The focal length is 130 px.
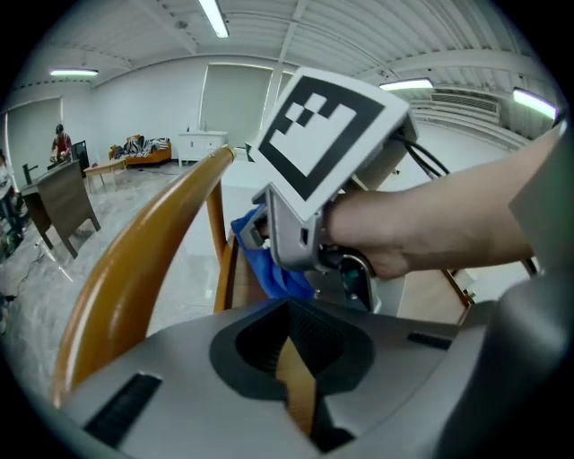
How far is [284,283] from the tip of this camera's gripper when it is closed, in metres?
0.036

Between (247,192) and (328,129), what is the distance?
72.6 centimetres

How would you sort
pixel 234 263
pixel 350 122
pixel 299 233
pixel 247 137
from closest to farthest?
pixel 350 122
pixel 299 233
pixel 234 263
pixel 247 137

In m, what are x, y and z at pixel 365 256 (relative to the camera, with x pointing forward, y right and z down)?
(0.100, 0.064, 0.021)

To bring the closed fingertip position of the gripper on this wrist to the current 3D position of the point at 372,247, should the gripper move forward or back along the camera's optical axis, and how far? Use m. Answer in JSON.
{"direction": "back", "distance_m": 0.020}

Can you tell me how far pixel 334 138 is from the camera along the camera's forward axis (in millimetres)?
62

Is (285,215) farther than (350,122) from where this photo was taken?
Yes

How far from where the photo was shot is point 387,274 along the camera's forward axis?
9.3cm

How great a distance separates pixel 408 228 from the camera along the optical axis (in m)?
0.066

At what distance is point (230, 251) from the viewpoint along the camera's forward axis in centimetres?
19.2

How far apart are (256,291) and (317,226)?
5.40 inches

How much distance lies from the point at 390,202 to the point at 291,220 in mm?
67

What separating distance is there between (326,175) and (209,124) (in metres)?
4.068

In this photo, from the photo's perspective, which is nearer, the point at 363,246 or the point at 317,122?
the point at 317,122

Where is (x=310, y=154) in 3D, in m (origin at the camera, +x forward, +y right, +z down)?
(0.071, 0.014, -0.044)

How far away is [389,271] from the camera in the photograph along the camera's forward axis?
90 millimetres

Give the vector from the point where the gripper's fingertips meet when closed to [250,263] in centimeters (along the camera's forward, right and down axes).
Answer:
(5.6, -5.3, -1.2)

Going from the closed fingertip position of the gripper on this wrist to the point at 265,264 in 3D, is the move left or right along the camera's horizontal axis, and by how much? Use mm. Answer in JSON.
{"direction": "left", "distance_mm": 31}

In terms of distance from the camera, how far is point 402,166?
2694mm

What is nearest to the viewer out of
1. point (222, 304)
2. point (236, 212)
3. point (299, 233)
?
point (299, 233)

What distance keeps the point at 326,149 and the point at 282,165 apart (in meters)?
0.031

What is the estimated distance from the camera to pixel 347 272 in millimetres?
106

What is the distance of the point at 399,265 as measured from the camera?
84 mm

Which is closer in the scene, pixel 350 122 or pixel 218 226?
pixel 350 122

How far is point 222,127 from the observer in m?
2.720

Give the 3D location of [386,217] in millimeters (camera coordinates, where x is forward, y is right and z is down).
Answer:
(75, 63, -8)

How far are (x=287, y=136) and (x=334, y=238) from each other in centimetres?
7.8
